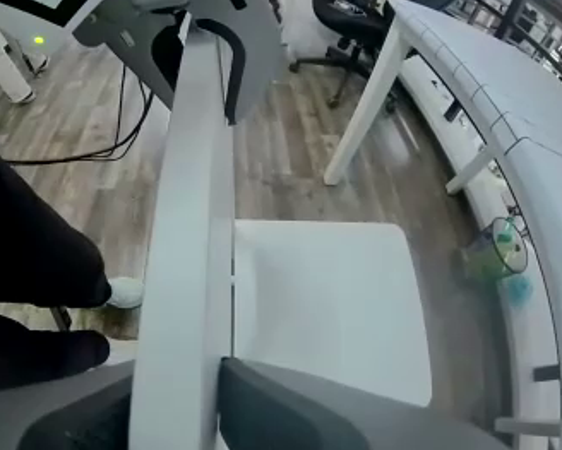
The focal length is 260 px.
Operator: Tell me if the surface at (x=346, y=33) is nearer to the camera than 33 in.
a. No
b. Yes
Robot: a
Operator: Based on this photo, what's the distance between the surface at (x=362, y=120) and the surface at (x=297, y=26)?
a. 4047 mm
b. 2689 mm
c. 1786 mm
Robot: c
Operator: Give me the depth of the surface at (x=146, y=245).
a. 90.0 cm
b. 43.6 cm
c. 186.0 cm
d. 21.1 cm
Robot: a
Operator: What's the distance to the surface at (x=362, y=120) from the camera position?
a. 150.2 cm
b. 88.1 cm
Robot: b
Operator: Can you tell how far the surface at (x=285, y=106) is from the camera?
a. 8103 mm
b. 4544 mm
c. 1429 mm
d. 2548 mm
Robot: c
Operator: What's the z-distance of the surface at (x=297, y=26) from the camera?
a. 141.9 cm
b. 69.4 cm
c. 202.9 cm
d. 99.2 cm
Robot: c
